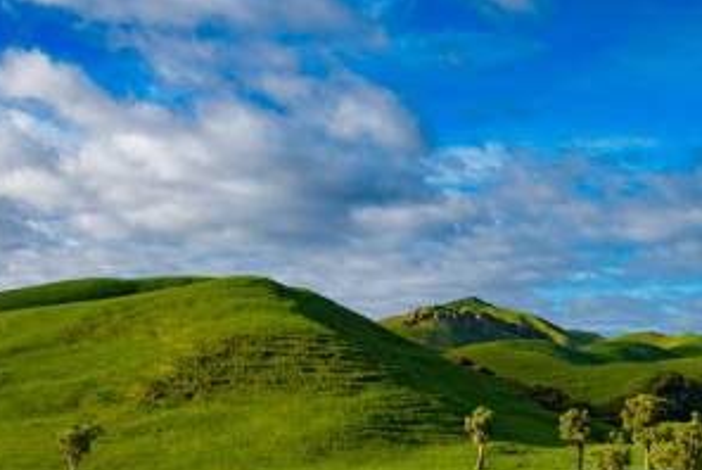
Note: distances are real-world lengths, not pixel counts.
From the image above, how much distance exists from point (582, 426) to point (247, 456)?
29988mm

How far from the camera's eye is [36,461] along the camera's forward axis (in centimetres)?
6019

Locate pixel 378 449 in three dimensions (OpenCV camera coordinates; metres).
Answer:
(2.70, 20.97, 62.47)

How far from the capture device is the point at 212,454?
6071 centimetres

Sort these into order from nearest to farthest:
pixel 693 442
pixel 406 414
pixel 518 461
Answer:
pixel 693 442 → pixel 518 461 → pixel 406 414

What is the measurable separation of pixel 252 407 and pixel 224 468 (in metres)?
13.9

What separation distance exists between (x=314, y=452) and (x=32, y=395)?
1380 inches

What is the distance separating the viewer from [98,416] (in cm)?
7225

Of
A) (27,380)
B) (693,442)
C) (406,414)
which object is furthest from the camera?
(27,380)

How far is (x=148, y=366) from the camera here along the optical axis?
82.6 metres

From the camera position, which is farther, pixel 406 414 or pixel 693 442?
pixel 406 414

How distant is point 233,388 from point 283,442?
15652 millimetres

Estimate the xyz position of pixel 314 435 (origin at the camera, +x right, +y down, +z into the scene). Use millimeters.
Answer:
(-3347, 19777, 64137)

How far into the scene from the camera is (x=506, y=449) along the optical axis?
6279cm

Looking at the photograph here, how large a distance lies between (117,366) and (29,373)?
10375 mm

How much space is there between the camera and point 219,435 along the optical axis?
64.9 meters

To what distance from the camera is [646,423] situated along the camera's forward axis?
62.2 metres

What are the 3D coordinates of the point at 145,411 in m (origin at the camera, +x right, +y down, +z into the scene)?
(-20.45, 18.79, 71.69)

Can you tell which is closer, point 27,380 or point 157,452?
point 157,452

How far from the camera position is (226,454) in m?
60.6

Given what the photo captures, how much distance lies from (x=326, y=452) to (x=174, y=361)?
28747mm

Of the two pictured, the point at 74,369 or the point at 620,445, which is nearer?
the point at 620,445

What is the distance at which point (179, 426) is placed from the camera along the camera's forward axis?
6717 cm
